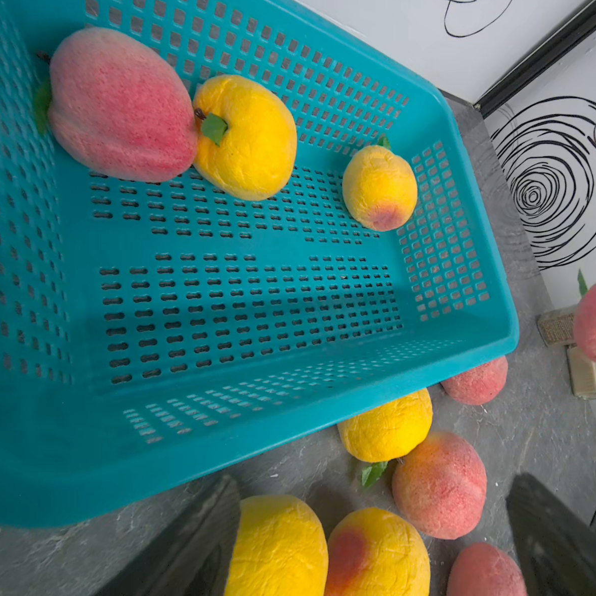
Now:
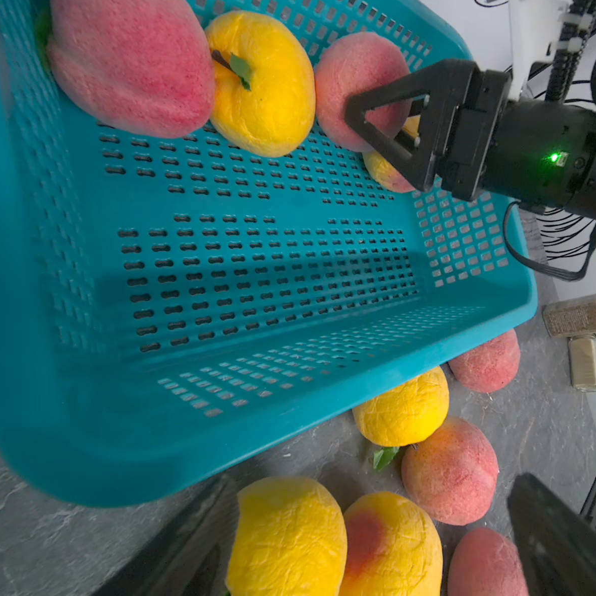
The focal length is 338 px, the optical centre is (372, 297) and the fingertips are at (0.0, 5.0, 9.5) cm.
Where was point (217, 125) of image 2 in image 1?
[203, 173]
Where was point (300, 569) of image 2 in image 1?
[276, 582]
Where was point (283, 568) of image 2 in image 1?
[259, 581]
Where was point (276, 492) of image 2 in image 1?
[255, 509]
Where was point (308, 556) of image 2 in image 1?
[284, 569]
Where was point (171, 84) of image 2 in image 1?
[155, 137]
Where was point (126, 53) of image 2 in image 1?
[114, 113]
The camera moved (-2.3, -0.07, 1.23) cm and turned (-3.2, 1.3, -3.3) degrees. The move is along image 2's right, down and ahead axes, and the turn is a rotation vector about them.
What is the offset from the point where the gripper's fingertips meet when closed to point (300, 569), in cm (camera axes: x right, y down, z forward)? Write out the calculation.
Same point in image 1: (276, 582)
Lens distortion: small
Without the rotation = (276, 582) rotated by (3.2, -1.3, 3.3) degrees = (257, 547)
Parallax in x = 257 − 300 = -43 px
Pixels from centre = 257 − 372 = -115 px
Depth = (focal length × move right − pixels from centre × move ahead) / parallax = (338 × (-2.3) − (-115) × 1.23) / (-43) = (-777.4 − (-141.45)) / (-43) = -635.95 / (-43) = 14.8 cm
Right of the camera ≈ -3.2 cm
Down from the camera ≈ 11.2 cm
From the fingertips = (right, down, depth) − fingertips = (-3.2, 11.2, 14.8) − (0.0, 5.0, 9.5) = (-3.2, 6.2, 5.3) cm
Between the fingers? no
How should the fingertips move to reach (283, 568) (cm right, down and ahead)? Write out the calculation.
Same point in image 1: (259, 581)
Lens distortion: small
Without the rotation = (259, 581) rotated by (3.2, -1.3, 3.3) degrees = (240, 546)
Parallax in x = 240 − 283 = -43 px
Pixels from centre = 240 − 372 = -132 px
Depth = (focal length × move right − pixels from centre × move ahead) / parallax = (338 × (-2.3) − (-132) × 1.23) / (-43) = (-777.4 − (-162.36)) / (-43) = -615.04 / (-43) = 14.3 cm
Right of the camera ≈ -3.8 cm
Down from the camera ≈ 10.7 cm
From the fingertips = (right, down, depth) − fingertips = (-3.8, 10.7, 14.3) − (0.0, 5.0, 9.5) = (-3.8, 5.7, 4.8) cm
Between the fingers? no
